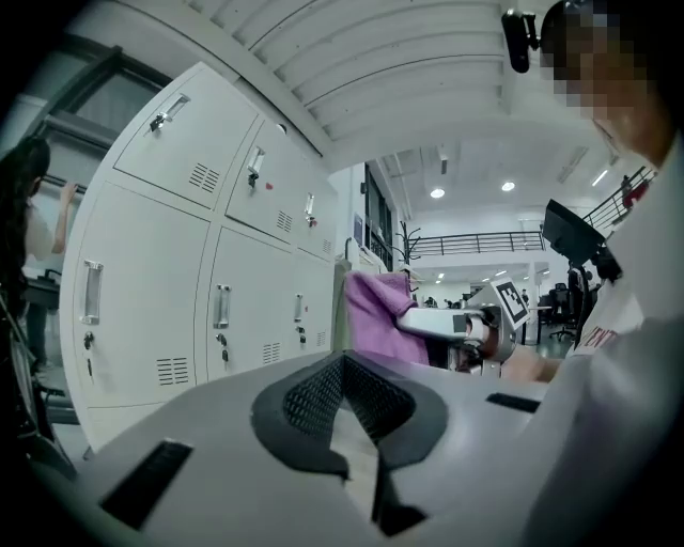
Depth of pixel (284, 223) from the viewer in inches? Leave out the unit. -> 21.8
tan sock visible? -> no
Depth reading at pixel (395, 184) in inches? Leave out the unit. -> 185.8
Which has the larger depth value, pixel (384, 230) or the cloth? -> pixel (384, 230)
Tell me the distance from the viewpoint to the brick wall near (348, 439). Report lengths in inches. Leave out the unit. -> brick wall not visible
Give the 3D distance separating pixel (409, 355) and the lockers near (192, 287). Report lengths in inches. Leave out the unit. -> 17.0
